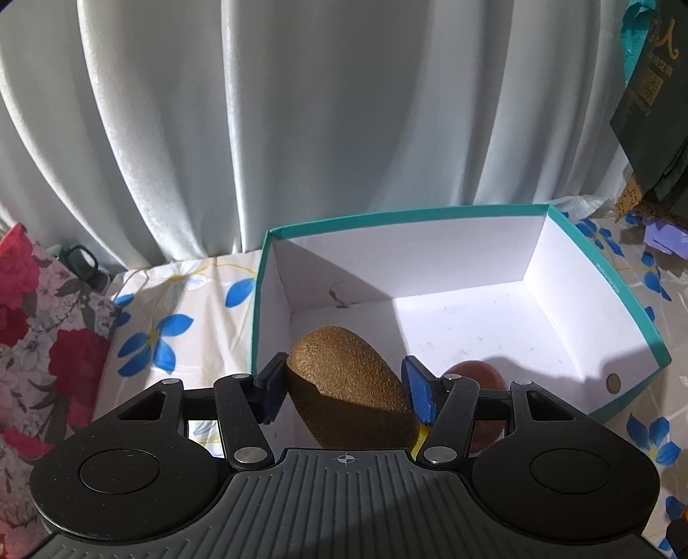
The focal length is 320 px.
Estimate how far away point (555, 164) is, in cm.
40.4
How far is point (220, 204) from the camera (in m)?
0.366
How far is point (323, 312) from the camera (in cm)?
33.5
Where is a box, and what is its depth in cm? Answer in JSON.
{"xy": [510, 288], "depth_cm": 34.0}
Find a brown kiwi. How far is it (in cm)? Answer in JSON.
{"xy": [347, 394], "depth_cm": 11.5}
